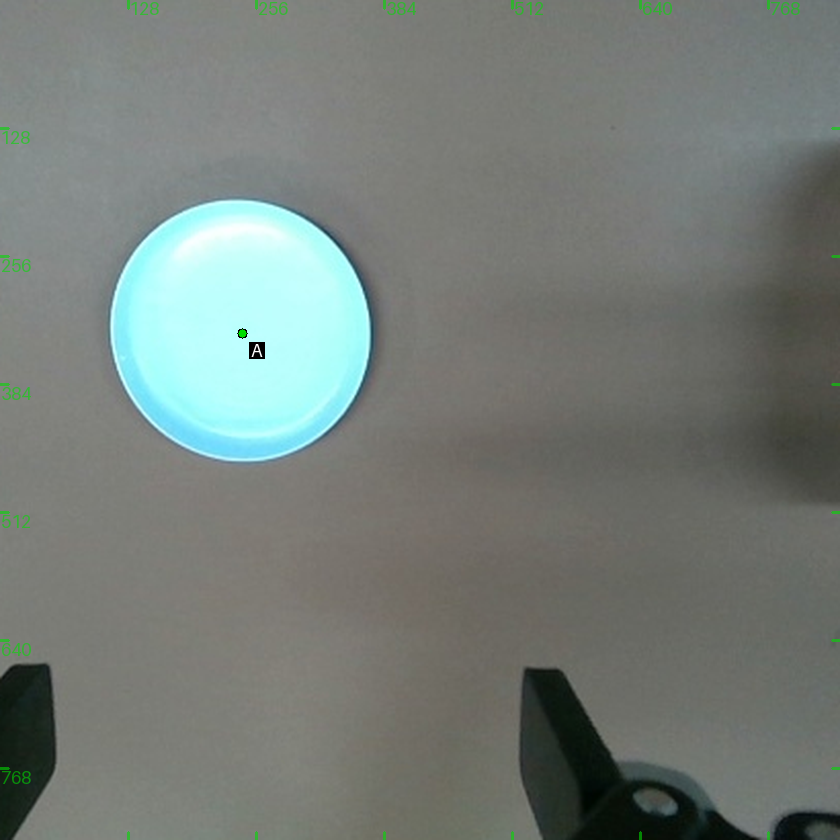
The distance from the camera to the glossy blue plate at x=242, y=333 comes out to 57.3 centimeters.
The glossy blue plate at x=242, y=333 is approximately 18.7 centimeters in width.
